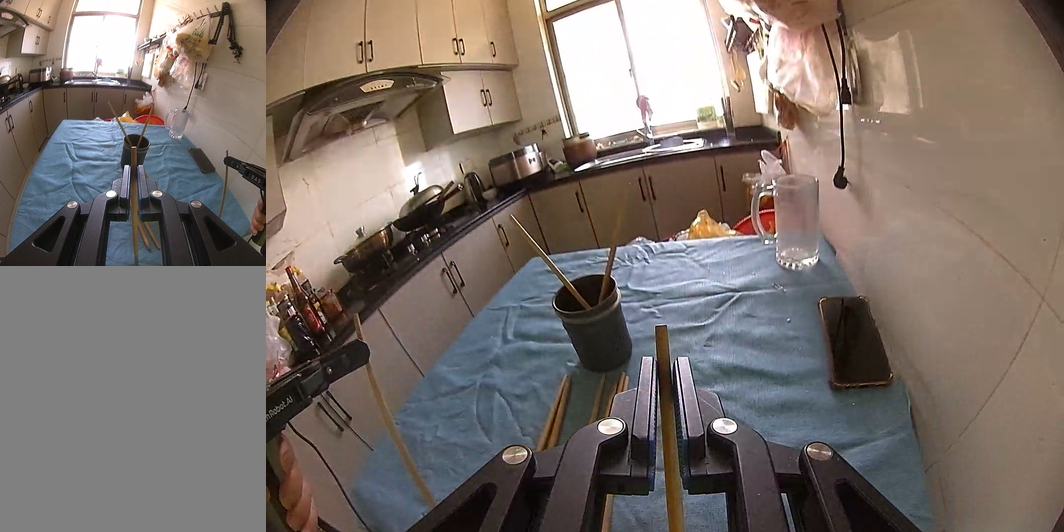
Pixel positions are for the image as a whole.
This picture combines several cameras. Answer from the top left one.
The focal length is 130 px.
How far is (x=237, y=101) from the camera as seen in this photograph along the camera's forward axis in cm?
44.2

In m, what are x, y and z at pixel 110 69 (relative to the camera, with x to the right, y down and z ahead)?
(-0.378, -1.072, 1.909)

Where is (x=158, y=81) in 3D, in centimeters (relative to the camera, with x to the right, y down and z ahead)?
(25.4, -52.0, 117.3)

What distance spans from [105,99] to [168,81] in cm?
80.5

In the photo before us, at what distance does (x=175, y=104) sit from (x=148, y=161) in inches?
28.84

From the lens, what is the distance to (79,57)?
168.8 centimetres

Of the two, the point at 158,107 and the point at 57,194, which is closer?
the point at 57,194

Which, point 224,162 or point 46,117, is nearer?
point 224,162

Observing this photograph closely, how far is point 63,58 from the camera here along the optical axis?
5.177ft

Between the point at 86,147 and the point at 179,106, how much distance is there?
0.79 m

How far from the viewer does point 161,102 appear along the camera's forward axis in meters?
1.29

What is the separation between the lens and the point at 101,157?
43.7 cm

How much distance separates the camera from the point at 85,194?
11.52 inches

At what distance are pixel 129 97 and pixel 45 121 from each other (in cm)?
123.4

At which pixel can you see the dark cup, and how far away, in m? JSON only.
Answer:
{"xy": [141, 157], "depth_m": 0.374}

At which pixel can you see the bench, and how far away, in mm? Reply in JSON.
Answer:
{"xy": [86, 163], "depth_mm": 394}

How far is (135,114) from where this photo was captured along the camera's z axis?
1716 mm

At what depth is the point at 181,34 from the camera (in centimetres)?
52.2

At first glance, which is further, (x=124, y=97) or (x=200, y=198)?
(x=124, y=97)
